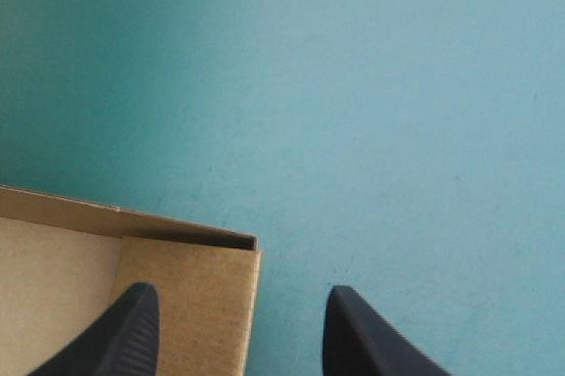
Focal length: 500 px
The left/right gap between the gripper fingers and the box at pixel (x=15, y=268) measures fourteen centimetres left.
In the pointing direction, the distance still to close between the jaws and the box is eighteen centimetres.
